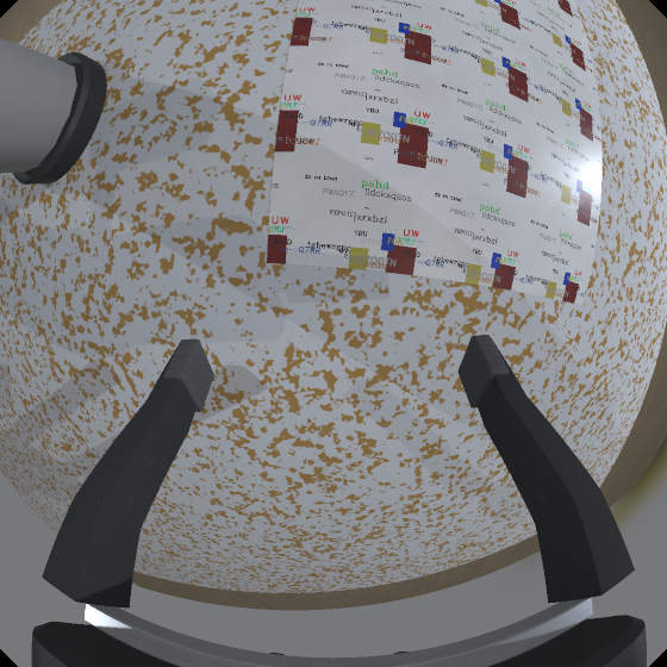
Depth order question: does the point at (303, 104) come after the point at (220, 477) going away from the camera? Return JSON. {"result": false}
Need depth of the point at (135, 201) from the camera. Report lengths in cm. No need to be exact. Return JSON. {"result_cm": 12}
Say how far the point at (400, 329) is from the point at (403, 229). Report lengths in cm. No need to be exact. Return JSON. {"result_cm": 5}
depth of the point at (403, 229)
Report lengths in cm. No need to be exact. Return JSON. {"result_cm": 13}
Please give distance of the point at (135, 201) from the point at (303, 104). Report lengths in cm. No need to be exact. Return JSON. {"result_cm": 10}
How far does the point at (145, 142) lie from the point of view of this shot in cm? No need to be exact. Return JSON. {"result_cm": 10}
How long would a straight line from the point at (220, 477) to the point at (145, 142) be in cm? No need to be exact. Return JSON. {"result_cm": 23}
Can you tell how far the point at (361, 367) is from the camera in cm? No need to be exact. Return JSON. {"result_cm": 16}
